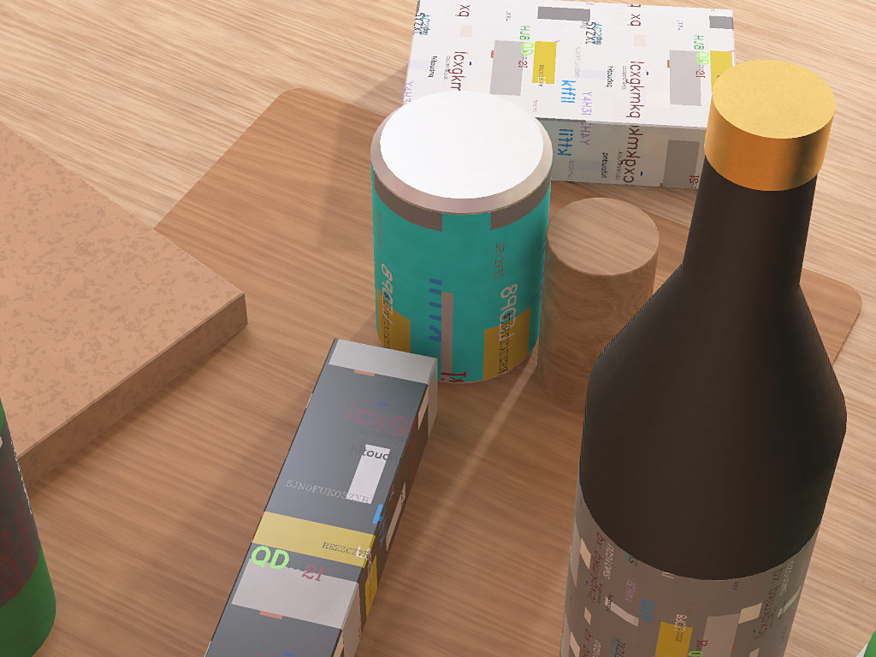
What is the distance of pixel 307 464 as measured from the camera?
2.241ft

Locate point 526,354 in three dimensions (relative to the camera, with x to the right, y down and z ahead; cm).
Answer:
(3.9, 1.1, 76.3)

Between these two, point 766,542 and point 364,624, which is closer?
point 766,542

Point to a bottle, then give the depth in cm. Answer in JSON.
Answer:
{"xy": [714, 406], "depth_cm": 47.2}

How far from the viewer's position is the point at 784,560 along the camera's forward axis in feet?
1.686

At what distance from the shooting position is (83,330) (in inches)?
29.56

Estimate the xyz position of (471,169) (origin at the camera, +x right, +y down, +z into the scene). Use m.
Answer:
(0.013, -0.063, 0.691)

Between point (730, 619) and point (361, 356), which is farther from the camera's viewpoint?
point (361, 356)

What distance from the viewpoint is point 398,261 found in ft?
2.342

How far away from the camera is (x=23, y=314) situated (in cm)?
75.7

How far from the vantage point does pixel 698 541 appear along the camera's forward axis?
49.7 cm

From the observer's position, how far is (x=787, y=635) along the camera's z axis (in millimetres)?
565

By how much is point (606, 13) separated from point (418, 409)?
27.5cm

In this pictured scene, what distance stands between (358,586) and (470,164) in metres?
0.173

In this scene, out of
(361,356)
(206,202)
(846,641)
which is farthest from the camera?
(206,202)

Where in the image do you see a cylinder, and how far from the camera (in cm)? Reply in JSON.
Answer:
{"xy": [590, 289], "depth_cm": 69.1}

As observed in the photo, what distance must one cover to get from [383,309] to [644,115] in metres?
0.170

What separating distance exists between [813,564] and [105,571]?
0.930ft

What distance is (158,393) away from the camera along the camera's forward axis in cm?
75.5
